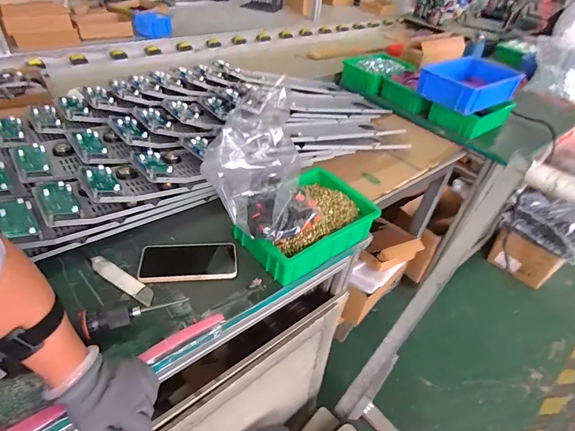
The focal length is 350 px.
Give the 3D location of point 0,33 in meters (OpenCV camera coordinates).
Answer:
(-0.911, -0.577, 1.120)

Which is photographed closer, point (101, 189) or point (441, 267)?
point (101, 189)

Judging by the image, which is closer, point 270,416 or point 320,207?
point 320,207

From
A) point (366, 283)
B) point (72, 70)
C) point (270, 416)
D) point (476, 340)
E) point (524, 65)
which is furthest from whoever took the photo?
point (524, 65)

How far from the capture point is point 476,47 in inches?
48.21

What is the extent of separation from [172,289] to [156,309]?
0.159ft

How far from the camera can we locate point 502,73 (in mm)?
1149

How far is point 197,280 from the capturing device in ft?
1.905

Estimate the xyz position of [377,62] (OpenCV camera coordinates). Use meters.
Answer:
(0.349, -0.593, 1.364)

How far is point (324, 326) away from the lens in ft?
2.527

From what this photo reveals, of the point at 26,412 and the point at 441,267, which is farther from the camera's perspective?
the point at 441,267

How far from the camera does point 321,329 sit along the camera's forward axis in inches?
30.55

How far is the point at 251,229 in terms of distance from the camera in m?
0.562

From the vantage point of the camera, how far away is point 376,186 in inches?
35.75

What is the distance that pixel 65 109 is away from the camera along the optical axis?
2.473 ft

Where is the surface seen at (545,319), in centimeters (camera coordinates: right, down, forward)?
(110.0, 44.2, 151.0)

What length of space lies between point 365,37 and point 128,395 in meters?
2.212

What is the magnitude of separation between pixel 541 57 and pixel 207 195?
1.784m

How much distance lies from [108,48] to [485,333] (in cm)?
184.4

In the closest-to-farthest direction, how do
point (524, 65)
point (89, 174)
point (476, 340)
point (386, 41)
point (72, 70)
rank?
point (89, 174), point (72, 70), point (476, 340), point (524, 65), point (386, 41)

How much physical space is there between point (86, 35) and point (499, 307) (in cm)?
199.0

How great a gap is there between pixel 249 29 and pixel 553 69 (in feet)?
4.421

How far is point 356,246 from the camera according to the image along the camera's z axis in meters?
0.696
